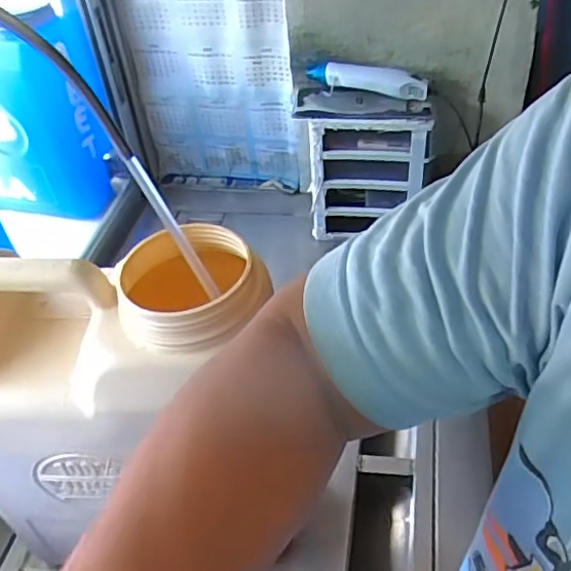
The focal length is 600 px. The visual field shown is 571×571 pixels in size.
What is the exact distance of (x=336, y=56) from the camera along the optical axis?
3.723 feet

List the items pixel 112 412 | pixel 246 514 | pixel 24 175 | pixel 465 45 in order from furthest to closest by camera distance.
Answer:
pixel 24 175
pixel 465 45
pixel 112 412
pixel 246 514

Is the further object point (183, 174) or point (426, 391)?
point (183, 174)

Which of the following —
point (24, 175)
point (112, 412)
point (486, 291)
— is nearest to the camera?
point (486, 291)

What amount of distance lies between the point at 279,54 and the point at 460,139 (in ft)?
1.354

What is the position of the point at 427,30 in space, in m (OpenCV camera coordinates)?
(0.268, -0.482, 1.098)

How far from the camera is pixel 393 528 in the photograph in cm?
81.6

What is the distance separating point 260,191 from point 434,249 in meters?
1.141

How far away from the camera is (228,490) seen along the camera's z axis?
0.267m

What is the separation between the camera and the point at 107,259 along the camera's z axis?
4.623 feet

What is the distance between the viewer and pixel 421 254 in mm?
265

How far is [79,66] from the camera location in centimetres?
129.3

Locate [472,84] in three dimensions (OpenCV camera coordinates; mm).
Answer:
(368, -395, 1141)

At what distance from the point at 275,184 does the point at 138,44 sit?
15.66 inches

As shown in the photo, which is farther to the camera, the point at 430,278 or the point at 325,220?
the point at 325,220

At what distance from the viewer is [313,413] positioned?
0.989 ft

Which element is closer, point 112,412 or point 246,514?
point 246,514

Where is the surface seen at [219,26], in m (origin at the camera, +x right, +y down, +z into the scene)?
(-0.127, -0.502, 1.163)

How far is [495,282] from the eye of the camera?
239 millimetres

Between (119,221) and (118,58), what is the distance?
344 mm

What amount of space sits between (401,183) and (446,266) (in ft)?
2.906

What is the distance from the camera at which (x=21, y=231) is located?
4.651ft

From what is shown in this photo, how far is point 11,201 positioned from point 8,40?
37.0 cm
